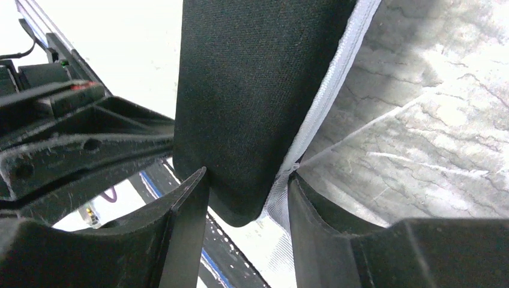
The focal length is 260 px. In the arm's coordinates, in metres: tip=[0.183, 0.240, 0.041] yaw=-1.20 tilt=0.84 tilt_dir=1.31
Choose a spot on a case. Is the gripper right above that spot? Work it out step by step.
Case: at (246, 102)
Going straight down, the gripper lands at: (249, 175)
Gap right in the picture ≈ 0.013 m
Gap up in the picture ≈ 0.047 m
Picture right, in the arm's axes = (cos(yaw), sin(yaw)) = (cos(-1.20), sin(-1.20)) = (0.362, -0.932)
Picture up, in the arm's axes = (-sin(yaw), cos(yaw)) = (0.932, 0.362)
Move = gap right × picture right + gap up × picture up = 0.013 × (0.362, -0.932) + 0.047 × (0.932, 0.362) = (0.049, 0.005) m
New position = tip + move = (0.183, 0.240) + (0.049, 0.005) = (0.232, 0.245) m
Distance to move = √(0.049² + 0.005²) = 0.049 m
Lined up (within 0.02 m)? 0.049 ≥ 0.02, so no
